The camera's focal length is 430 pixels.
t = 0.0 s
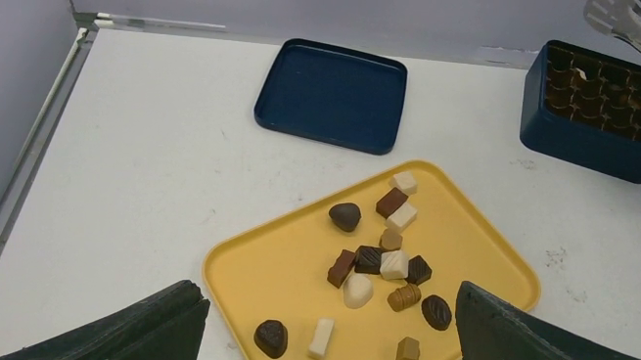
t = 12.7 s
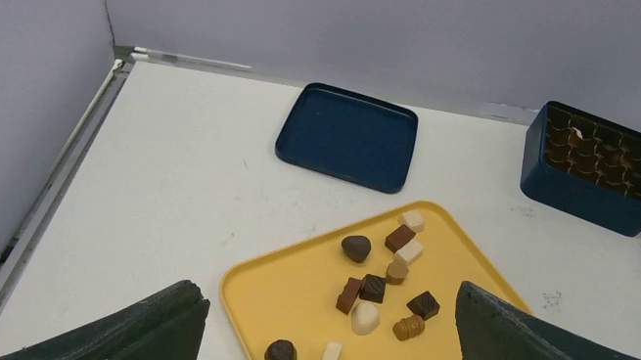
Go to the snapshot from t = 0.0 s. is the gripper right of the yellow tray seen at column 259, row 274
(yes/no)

Yes.

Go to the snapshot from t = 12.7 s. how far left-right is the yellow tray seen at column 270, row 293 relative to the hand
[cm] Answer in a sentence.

The side-to-side move that centers the gripper on the yellow tray seen at column 270, row 293 is 7.1 cm left.

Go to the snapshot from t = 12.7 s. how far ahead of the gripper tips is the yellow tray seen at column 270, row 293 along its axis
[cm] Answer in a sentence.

Projected onto the approach axis, the distance from the fingertips to the yellow tray seen at column 270, row 293 comes to 15.8 cm.

